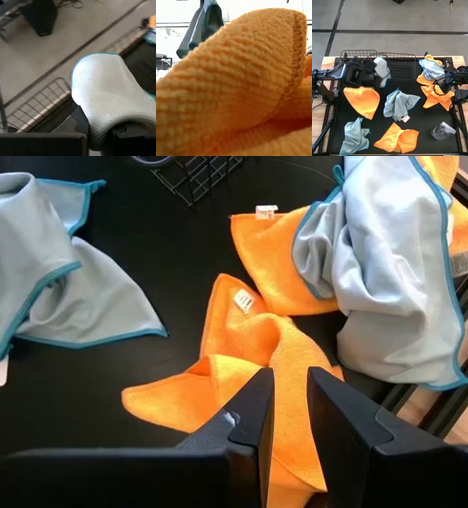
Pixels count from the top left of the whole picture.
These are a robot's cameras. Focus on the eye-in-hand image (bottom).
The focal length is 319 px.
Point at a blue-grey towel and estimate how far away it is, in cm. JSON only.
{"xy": [396, 273], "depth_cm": 26.1}
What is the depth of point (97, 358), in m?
0.330
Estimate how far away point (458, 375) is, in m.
0.337
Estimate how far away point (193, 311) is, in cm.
34.1
